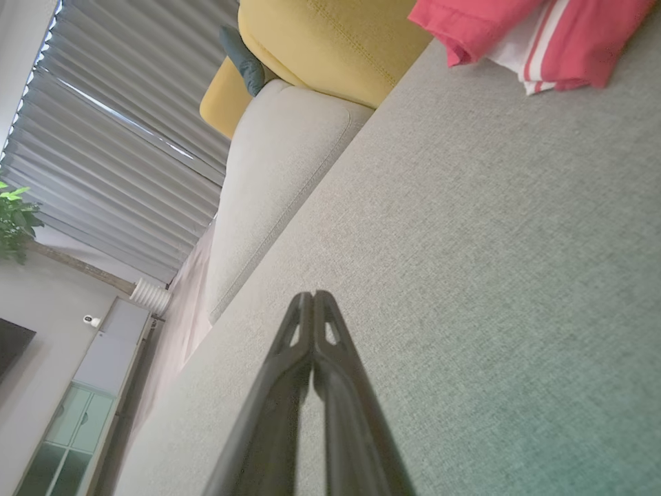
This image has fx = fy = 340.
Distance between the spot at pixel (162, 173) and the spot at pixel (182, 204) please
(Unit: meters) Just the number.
0.39
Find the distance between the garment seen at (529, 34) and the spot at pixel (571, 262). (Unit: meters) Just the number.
0.14
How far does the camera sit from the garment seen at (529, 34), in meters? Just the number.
0.20
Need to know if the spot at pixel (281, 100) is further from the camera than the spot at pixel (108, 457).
no
